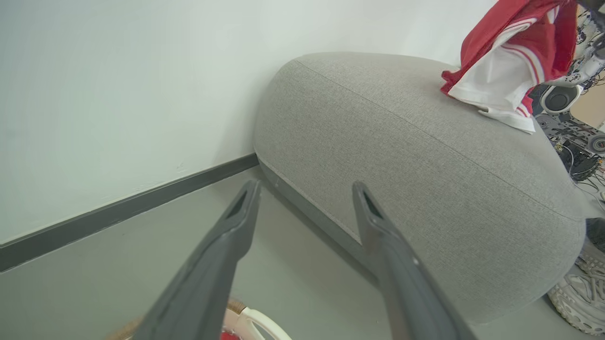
Tell me if the spot at (122, 61) is nearer to the camera than 48 cm.
yes

Quick one: depth of the spot at (143, 296)? Use a full sentence.
Relative to the camera, the spot at (143, 296) sits at a depth of 33.4 cm.

Estimate the distance between the camera and the spot at (341, 90). Use a full sentence.
Measured from the camera, the spot at (341, 90) is 35.8 cm away.

Please verify whether the lens is less than 20 cm from the spot at (131, 188).
no

Check the photo: how much farther is the spot at (405, 34) than the spot at (384, 183)? Use a full sentence.
The spot at (405, 34) is more remote from the camera than the spot at (384, 183) by 46.5 cm.

Where along the depth axis is the spot at (189, 226), counting from the camera? Use a full sentence.
The distance from the camera to the spot at (189, 226) is 44.2 cm.

